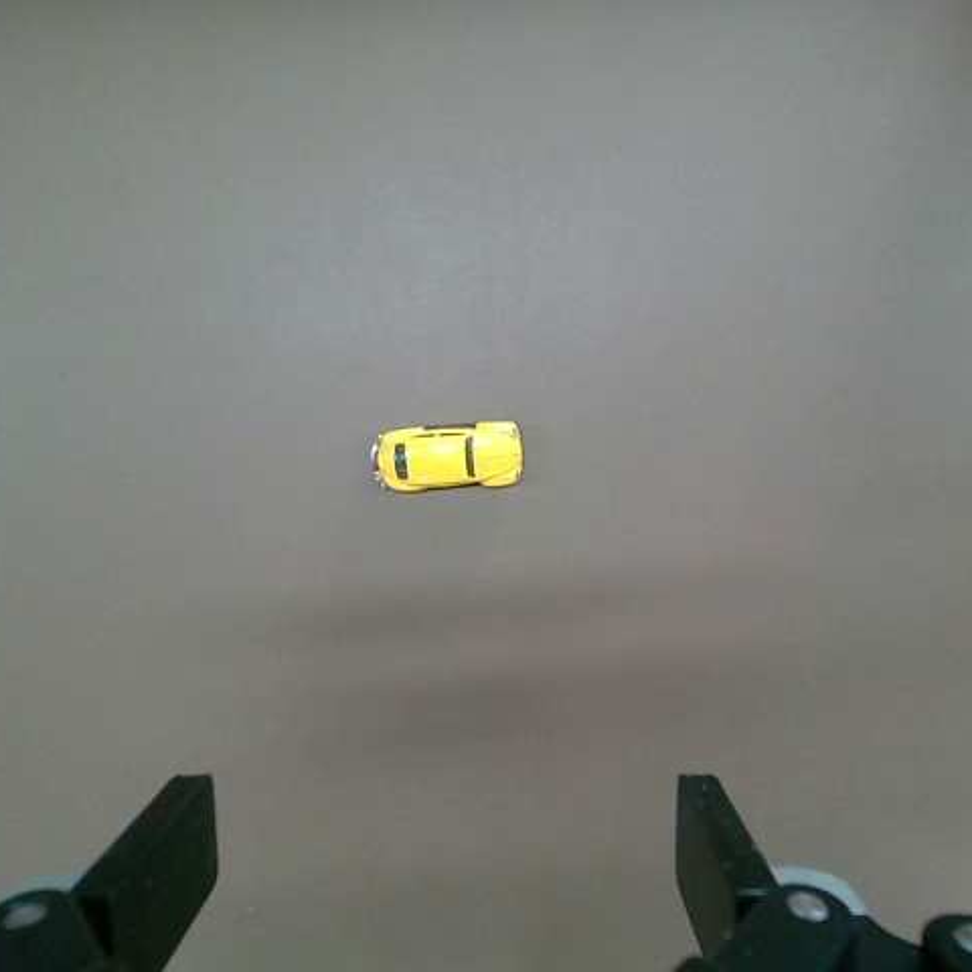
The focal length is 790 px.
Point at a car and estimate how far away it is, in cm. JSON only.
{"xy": [448, 456], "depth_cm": 56.6}
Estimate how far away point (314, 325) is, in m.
0.58
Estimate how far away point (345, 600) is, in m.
0.61
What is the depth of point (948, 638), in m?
0.62
